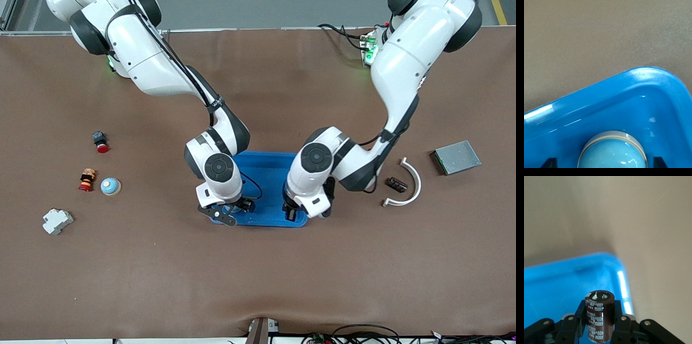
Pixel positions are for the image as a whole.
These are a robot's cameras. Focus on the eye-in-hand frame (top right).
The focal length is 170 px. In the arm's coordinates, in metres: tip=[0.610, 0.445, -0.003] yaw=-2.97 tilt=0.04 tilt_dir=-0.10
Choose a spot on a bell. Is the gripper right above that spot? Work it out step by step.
Bell: pixel (612, 167)
Spot straight below the gripper: (605, 160)
Gap right in the image ≈ 0.009 m
Gap up in the image ≈ 0.014 m (as if seen from straight overhead; perspective puts the point's pixel below the landing spot)
Image right, in the arm's axes = (cos(yaw), sin(yaw)) = (cos(-2.97), sin(-2.97)) = (-0.985, -0.171)
Image up, in the arm's axes = (-sin(yaw), cos(yaw)) = (0.171, -0.985)
Move = gap right × image right + gap up × image up = 0.009 × (-0.985, -0.171) + 0.014 × (0.171, -0.985) = (-0.006, -0.015) m
Target = tip + move = (0.610, 0.445) + (-0.006, -0.015) = (0.604, 0.430) m
Length of the move = √((-0.006)² + (-0.015)²) = 0.016 m
Lined up (within 0.02 m)? 0.016 < 0.02, so yes
